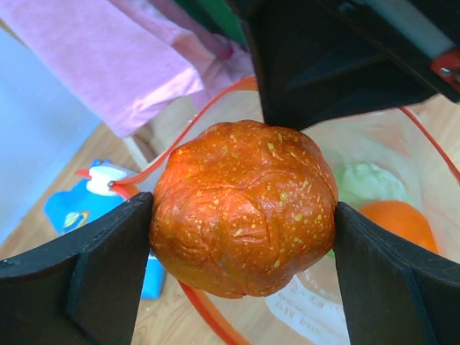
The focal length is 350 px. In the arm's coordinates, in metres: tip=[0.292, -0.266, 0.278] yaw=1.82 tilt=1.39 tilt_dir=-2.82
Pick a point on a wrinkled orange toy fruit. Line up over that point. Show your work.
Wrinkled orange toy fruit: at (246, 194)
Where the gripper would land: (243, 205)
Offset right in the picture ~ 0.013 m
Offset up in the picture ~ -0.009 m (measured in the arm's xy plane; from this camera angle, the point appears above the landing spot)
Picture right, in the arm's axes = (cos(yaw), sin(yaw)) = (cos(1.82), sin(1.82)) = (-0.247, 0.969)
Picture up, in the arm's axes = (-sin(yaw), cos(yaw)) = (-0.969, -0.247)
Move = offset right * picture right + offset up * picture up = 0.013 * (-0.247, 0.969) + (-0.009) * (-0.969, -0.247) = (0.006, 0.015) m
New position = tip + move = (0.292, -0.266) + (0.006, 0.015) = (0.298, -0.251) m
Length of the move = sqrt(0.006**2 + 0.015**2) = 0.016 m
Lined up before moving (within 0.02 m)? 0.016 < 0.02, so yes
